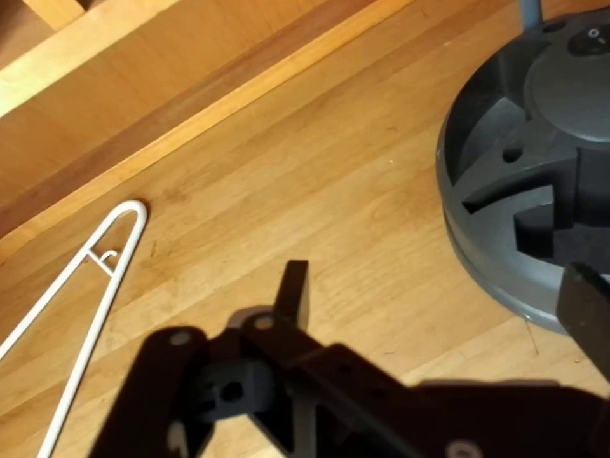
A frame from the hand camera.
Say the depth of pixel [105, 436]. Answer in meters.
0.084 m
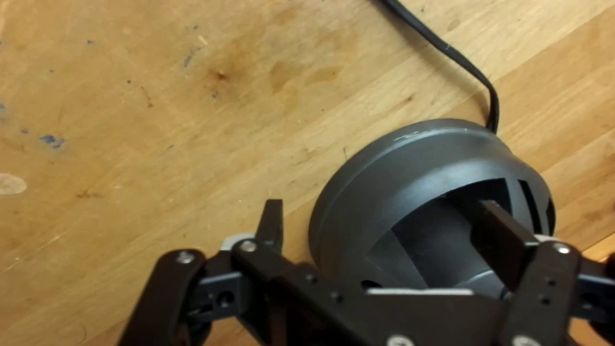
Say the depth of pixel [188, 228]. Answer in meters.
0.233 m
